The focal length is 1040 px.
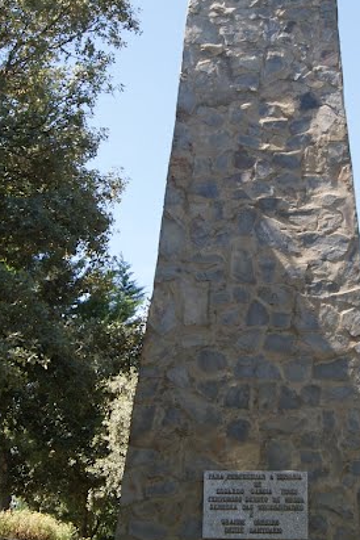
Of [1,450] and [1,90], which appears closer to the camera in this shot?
[1,90]

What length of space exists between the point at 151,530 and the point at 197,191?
2550 millimetres

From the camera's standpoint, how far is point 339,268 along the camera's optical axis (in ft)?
25.7

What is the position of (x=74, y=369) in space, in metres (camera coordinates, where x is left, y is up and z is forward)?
(1.04, -0.98, 10.46)

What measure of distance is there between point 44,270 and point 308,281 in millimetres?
3663

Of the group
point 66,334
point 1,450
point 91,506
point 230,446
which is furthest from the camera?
point 91,506

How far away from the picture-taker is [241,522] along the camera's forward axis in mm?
7405

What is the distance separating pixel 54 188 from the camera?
34.9 ft

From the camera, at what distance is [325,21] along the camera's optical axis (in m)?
8.37

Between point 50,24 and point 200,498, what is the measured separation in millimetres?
6229

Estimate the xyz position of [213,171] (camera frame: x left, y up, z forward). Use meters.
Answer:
(-0.27, 0.78, 8.15)

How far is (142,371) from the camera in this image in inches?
306

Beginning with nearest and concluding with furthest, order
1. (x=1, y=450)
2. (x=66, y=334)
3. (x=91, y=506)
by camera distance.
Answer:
1. (x=66, y=334)
2. (x=1, y=450)
3. (x=91, y=506)

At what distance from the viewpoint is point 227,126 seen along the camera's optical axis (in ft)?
27.0

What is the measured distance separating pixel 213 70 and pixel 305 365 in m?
2.52

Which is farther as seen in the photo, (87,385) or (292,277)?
(87,385)

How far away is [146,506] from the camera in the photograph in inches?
296

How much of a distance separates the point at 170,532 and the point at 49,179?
4.48m

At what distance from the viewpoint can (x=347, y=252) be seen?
7.87 m

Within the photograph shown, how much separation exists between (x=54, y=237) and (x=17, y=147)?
0.96 metres

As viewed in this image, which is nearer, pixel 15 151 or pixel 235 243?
pixel 235 243

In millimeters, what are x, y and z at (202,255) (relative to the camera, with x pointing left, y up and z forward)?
(-178, 114, 7965)

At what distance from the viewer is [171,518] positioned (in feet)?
24.5
